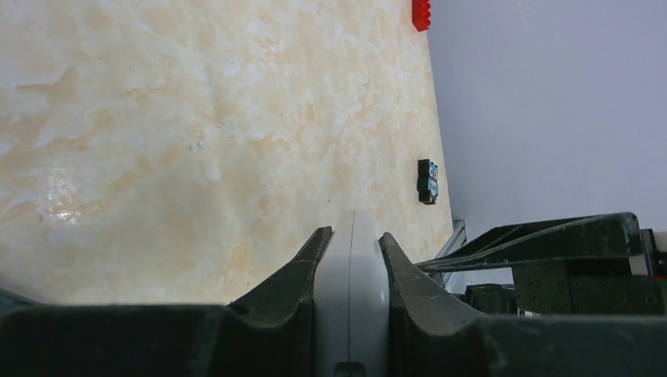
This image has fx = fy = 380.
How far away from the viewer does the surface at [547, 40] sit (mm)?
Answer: It's 655 mm away.
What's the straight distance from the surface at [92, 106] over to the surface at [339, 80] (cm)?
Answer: roughly 26.6 cm
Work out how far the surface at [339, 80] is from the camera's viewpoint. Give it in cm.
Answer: 42.4 cm, roughly.
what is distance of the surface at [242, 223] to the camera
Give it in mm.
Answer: 293 mm, roughly.
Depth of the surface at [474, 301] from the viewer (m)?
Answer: The camera is 0.504 m from the surface at [474, 301].
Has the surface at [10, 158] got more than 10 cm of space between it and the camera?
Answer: yes
